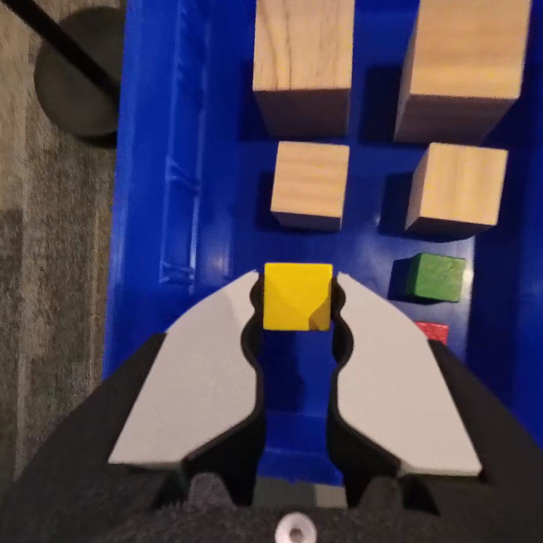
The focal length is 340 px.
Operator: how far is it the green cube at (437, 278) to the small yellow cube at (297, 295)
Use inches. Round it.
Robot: 4 in.
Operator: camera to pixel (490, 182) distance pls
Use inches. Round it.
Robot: 7 in.
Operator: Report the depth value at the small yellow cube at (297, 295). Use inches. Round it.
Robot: 5 in.
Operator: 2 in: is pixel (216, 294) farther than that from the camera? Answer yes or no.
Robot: Yes.
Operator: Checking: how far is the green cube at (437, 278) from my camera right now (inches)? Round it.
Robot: 7 in.
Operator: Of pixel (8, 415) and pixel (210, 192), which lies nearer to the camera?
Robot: Pixel (210, 192).
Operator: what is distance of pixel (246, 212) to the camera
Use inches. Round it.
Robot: 9 in.
